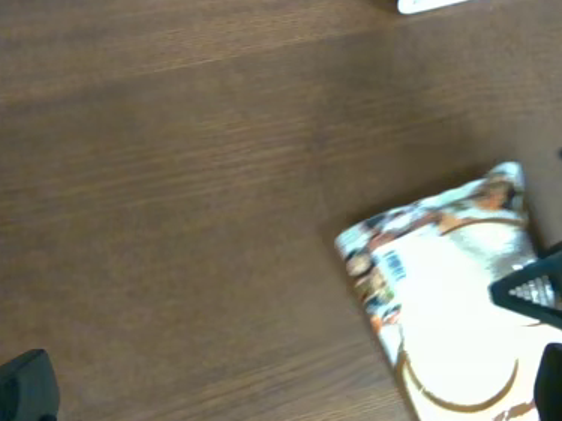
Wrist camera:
**Question:** What's the z-distance of pixel (72, 414) from the camera? In inches, please. Return JSON.
**Answer:** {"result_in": 13.7}

**Question:** How far away does pixel (507, 222) sit from the point where this was shot? In inches, please. Return JSON.
**Answer:** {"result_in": 14.9}

**Question:** Pixel (289, 361) closer than pixel (552, 51)? Return JSON.
**Answer:** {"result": true}

